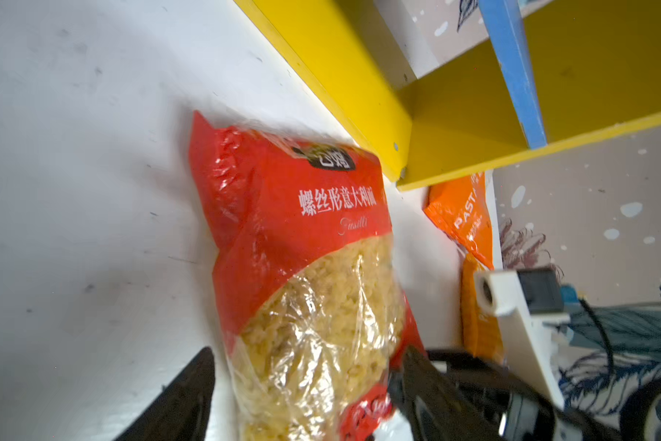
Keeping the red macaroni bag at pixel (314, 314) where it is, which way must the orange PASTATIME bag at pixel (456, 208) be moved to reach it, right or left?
Left.

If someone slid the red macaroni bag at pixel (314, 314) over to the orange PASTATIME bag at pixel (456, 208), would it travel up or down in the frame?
Up.

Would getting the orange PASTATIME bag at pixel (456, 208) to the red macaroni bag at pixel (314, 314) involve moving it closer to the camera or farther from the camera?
Closer.

